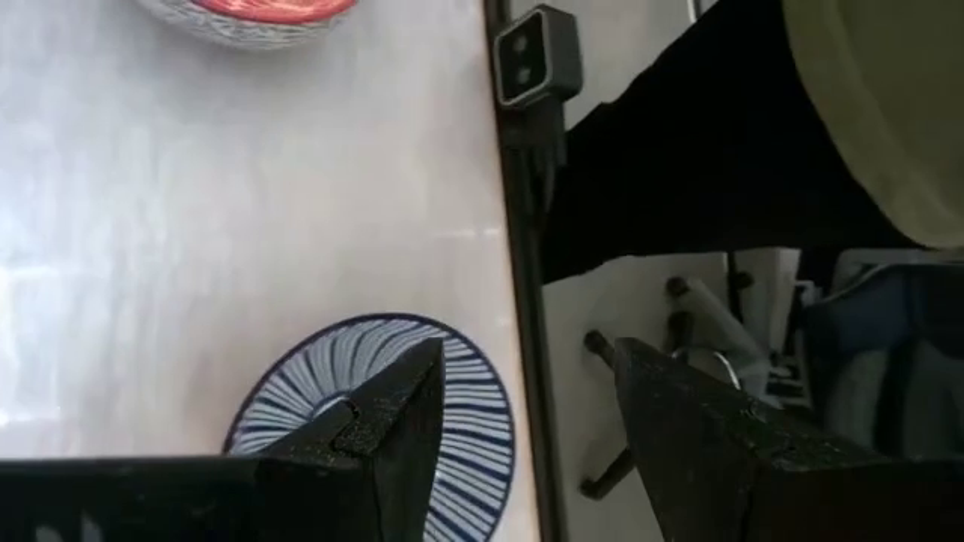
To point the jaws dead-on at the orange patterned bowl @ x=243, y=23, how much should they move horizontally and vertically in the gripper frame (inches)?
It's 4.0 inches left and 3.3 inches up in the gripper's frame.
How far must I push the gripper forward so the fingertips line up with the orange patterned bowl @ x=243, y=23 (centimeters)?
Around 10.7 centimeters to go.
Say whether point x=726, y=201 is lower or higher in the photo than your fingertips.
Point x=726, y=201 is higher in the photo.
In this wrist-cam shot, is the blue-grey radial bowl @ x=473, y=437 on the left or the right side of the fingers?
Left for the blue-grey radial bowl @ x=473, y=437.
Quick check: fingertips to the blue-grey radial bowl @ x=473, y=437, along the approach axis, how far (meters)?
About 0.090 meters along the axis.
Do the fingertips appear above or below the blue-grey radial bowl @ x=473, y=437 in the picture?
The fingertips appear above the blue-grey radial bowl @ x=473, y=437 in the picture.
